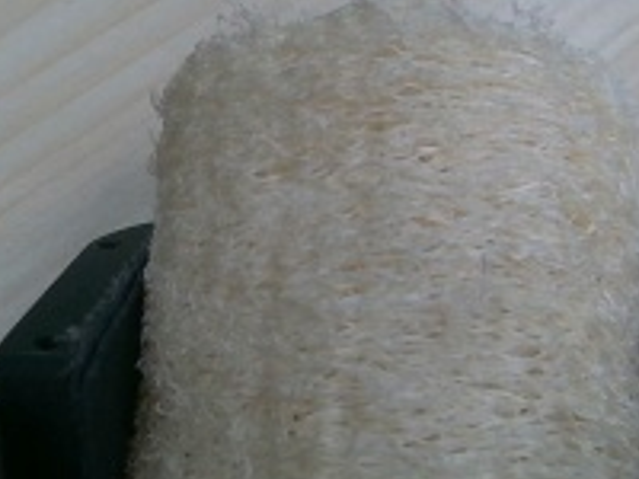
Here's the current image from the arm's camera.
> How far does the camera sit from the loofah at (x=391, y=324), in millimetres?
Roughly 54 mm from the viewpoint.
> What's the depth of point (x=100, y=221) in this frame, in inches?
Approximately 5.1 in.
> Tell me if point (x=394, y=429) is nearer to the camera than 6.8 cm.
yes
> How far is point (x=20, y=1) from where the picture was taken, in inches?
It's roughly 5.8 in from the lens.
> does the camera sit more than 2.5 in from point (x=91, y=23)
yes
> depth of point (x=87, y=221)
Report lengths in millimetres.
Point (x=87, y=221) sits about 130 mm away.
